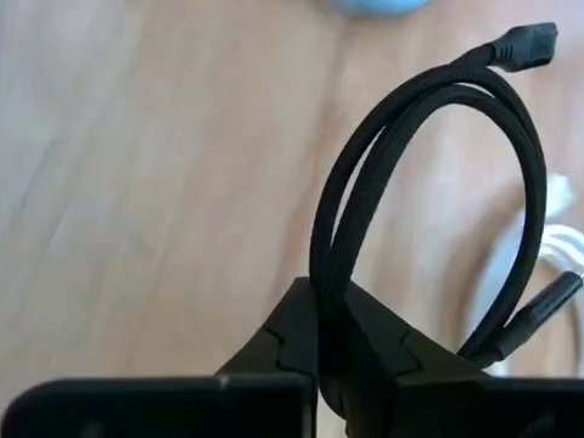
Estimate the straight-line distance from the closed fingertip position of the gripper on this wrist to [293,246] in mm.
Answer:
60

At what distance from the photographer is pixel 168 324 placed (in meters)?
0.142

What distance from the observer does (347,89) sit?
19.1cm

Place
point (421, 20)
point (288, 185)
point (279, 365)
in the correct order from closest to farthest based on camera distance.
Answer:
point (279, 365) → point (288, 185) → point (421, 20)

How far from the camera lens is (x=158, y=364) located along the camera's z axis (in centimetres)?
13.9

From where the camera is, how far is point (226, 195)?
0.516 ft

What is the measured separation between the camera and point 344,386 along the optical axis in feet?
0.281

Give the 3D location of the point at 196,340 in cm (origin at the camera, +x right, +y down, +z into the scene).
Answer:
(-3.6, 4.5, 14.6)

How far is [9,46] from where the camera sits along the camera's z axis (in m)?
0.128

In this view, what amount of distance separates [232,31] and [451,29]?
139 mm

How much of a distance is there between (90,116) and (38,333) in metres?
0.075

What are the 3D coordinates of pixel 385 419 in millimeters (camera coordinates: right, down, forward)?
(15, 32, 62)

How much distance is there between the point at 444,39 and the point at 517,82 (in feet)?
0.216

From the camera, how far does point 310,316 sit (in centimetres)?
8.0

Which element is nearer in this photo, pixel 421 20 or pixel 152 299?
pixel 152 299

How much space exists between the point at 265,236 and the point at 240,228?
0.46 inches

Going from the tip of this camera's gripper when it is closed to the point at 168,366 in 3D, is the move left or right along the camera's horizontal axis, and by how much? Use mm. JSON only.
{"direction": "left", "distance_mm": 53}

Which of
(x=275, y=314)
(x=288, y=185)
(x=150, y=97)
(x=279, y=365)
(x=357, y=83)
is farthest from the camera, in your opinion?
(x=357, y=83)

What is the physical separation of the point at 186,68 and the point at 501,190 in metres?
0.191

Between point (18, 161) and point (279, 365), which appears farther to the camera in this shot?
point (18, 161)

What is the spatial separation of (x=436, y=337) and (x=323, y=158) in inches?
4.25

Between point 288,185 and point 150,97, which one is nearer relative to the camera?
point 150,97

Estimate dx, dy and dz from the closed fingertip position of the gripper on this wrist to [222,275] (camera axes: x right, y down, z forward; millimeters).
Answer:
(-35, 2, 43)

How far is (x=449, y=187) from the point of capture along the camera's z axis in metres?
0.217

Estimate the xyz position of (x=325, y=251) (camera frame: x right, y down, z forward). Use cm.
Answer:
(0.8, 0.8, 9.7)

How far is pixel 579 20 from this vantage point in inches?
11.90

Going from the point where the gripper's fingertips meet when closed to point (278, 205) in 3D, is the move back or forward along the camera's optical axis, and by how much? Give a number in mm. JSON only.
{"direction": "forward", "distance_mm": 58}
